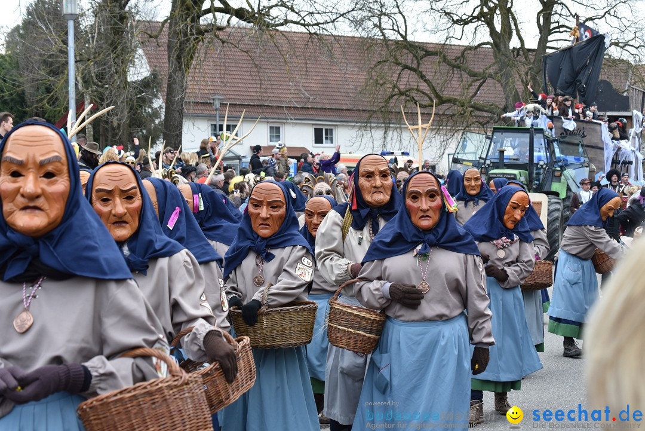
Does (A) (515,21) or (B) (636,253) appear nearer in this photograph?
(B) (636,253)

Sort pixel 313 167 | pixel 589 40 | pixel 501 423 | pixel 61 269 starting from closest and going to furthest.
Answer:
pixel 61 269 < pixel 501 423 < pixel 313 167 < pixel 589 40

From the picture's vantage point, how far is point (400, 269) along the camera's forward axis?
15.9 feet

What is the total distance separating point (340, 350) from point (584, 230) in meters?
4.45

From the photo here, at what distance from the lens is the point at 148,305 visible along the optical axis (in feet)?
10.3

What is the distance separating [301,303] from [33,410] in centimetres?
257

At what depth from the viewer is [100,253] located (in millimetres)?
2988

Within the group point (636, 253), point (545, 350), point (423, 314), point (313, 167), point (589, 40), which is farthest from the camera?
point (589, 40)

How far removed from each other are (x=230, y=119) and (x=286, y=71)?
55.2 feet

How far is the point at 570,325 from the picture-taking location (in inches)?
360

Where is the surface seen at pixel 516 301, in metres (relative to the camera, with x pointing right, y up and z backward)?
(1.75, -0.77, -7.19)

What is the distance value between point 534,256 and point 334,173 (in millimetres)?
8252

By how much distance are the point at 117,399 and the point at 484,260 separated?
15.7 feet

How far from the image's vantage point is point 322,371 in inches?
264

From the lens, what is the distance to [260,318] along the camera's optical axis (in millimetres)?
4953

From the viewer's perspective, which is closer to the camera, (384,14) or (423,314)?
(423,314)

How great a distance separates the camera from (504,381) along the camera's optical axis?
22.6 feet

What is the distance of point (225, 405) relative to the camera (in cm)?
349

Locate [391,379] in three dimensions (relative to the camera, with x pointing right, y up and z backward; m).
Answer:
(0.42, -0.99, -4.84)

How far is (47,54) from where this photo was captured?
16188 millimetres

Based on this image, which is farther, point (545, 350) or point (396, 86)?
point (396, 86)

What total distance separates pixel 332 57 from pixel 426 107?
13450 mm

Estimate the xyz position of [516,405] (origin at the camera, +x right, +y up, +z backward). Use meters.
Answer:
(1.76, -1.72, -7.26)
